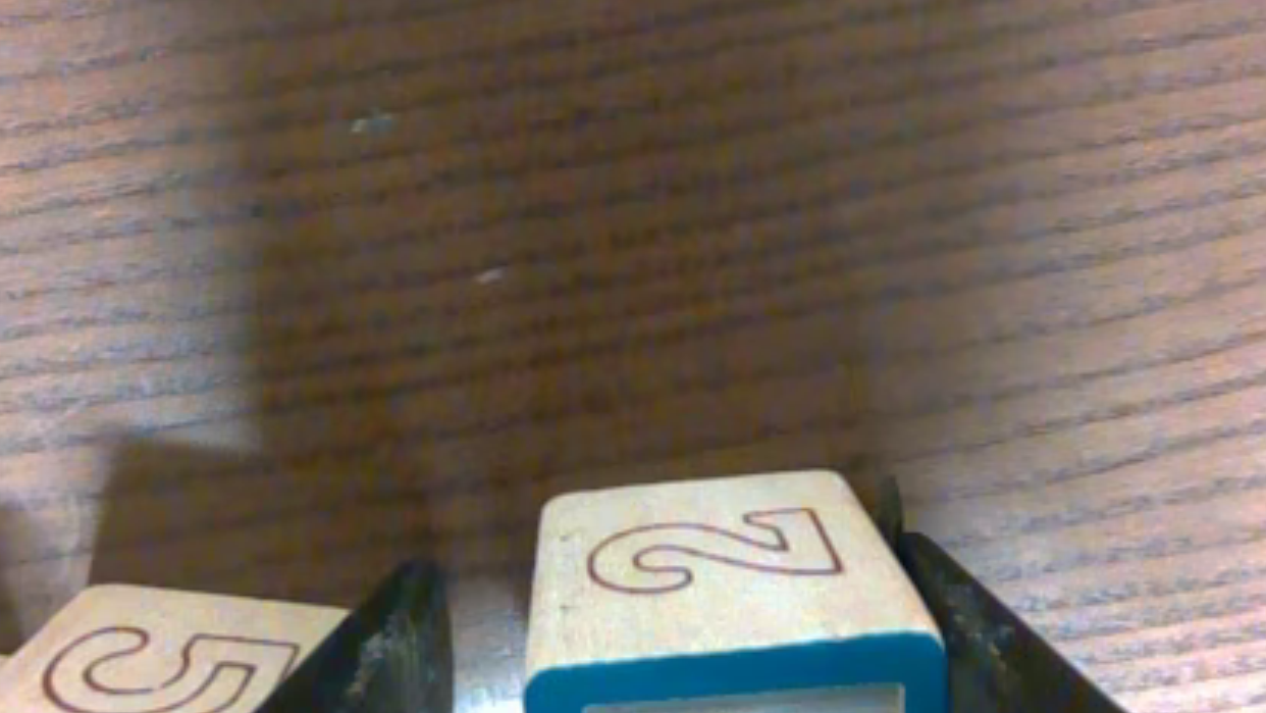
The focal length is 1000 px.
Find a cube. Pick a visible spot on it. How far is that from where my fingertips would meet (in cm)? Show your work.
Where the fingertips would meet: at (642, 638), depth ≈ 9.5 cm
Cube: at (732, 647), depth ≈ 7.0 cm
Ahead = object depth - fingertip depth = 7.0 - 9.5 = -2.5 cm
Right of the fingertips ≈ 0.6 cm
Down from the fingertips ≈ -0.9 cm
Straight-line distance = √(ahead² + right² + down²) = √((-2.5)² + 0.6² + (-0.9)²) = 2.7 cm
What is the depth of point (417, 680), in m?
0.073
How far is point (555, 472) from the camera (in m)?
0.097
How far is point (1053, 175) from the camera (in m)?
0.094
